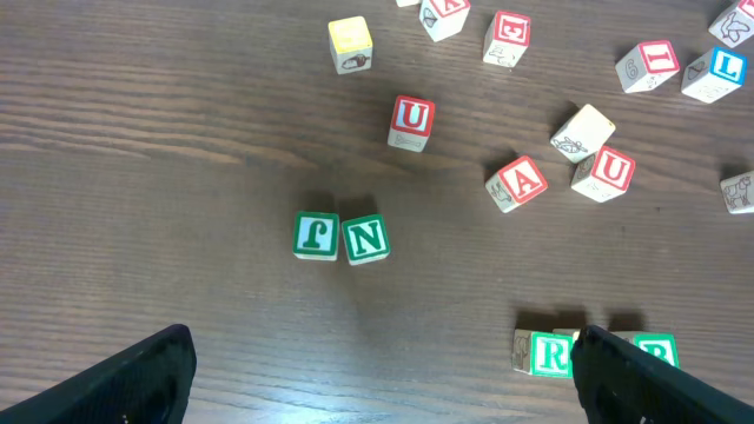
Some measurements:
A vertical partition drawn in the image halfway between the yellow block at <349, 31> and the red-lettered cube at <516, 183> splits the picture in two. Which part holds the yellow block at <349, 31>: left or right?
left

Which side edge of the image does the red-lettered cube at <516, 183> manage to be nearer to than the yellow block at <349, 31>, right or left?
right

